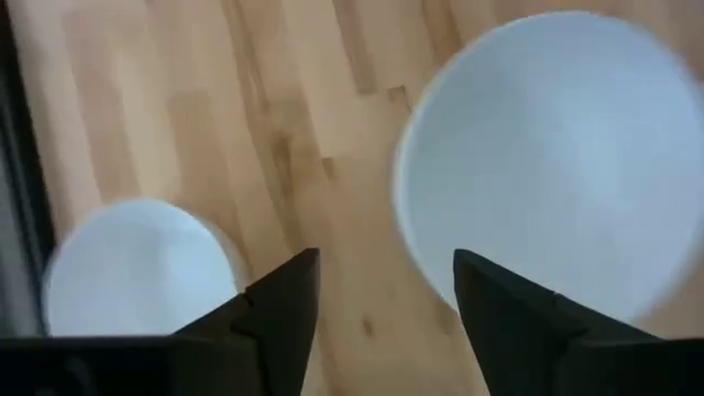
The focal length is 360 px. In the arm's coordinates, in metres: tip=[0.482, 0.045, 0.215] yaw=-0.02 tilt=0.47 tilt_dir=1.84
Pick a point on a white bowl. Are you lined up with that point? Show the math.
White bowl: pixel (140, 276)
Where the gripper would land: (402, 247)
Error right in the image ≈ -0.235 m
Error up in the image ≈ -0.025 m
Image right, in the arm's axes = (cos(yaw), sin(yaw)) = (cos(-0.02), sin(-0.02)) = (1.000, -0.020)
Image up, in the arm's axes = (-sin(yaw), cos(yaw)) = (0.020, 1.000)
Move = error right × image right + error up × image up = -0.235 × (1.000, -0.020) + (-0.025) × (0.020, 1.000) = (-0.235, -0.020) m
New position = tip + move = (0.482, 0.045) + (-0.235, -0.020) = (0.247, 0.025) m
Length of the move = √((-0.235)² + (-0.020)²) = 0.236 m
Lined up (within 0.02 m)? 0.236 ≥ 0.02, so no
